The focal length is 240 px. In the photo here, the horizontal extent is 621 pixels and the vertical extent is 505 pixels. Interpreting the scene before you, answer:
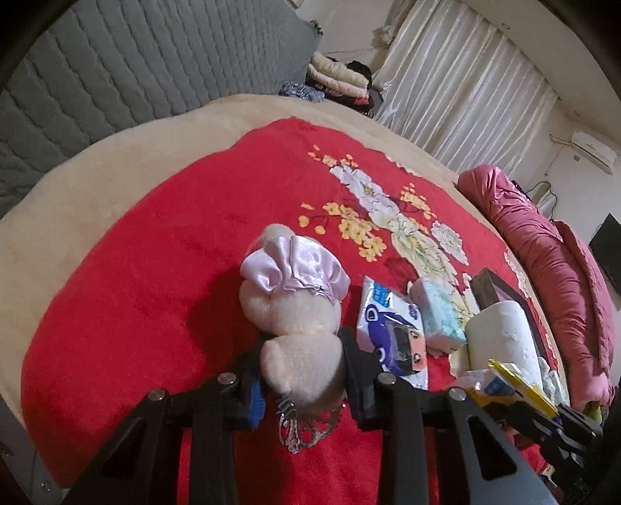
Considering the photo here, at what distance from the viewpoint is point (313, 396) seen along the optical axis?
3.37 inches

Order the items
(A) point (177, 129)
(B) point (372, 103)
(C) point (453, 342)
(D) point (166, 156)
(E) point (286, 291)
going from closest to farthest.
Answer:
1. (E) point (286, 291)
2. (C) point (453, 342)
3. (D) point (166, 156)
4. (A) point (177, 129)
5. (B) point (372, 103)

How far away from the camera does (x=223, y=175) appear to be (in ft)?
0.841

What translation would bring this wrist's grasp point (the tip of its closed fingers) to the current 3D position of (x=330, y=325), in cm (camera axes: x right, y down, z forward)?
(1.1, -1.0, -2.0)

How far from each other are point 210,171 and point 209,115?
1.050 feet

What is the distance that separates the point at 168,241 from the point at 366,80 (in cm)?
204.5

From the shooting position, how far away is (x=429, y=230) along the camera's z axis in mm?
429

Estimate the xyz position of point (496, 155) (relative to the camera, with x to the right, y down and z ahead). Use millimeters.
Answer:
(2468, -1525, 2100)

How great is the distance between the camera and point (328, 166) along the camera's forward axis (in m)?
0.414

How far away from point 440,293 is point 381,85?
8.864 feet

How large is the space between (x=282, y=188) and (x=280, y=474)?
0.290 meters

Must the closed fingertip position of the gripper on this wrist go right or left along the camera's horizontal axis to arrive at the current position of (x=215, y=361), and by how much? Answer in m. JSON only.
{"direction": "left", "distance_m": 0.056}

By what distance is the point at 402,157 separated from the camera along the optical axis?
0.810 m

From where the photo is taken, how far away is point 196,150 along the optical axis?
11.60 inches

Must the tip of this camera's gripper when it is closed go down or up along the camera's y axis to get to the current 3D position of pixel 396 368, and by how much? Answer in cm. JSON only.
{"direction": "down", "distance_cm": 3.4}

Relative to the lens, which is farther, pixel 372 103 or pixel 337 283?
pixel 372 103

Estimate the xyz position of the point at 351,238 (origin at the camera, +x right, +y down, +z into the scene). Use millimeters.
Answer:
(51, -40, 281)

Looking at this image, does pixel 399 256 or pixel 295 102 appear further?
pixel 295 102

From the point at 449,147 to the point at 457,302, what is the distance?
292.7cm

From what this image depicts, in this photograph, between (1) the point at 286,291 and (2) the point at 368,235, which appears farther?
(2) the point at 368,235

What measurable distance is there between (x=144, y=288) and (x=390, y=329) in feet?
0.608

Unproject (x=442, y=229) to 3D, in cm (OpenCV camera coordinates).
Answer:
(29.6, -9.3, 46.0)

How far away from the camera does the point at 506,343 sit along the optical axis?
7.03 inches

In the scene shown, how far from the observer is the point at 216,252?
0.593 feet

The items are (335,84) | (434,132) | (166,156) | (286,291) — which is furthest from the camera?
(434,132)

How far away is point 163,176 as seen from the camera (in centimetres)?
22.9

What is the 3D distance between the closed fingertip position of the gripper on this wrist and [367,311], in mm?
74
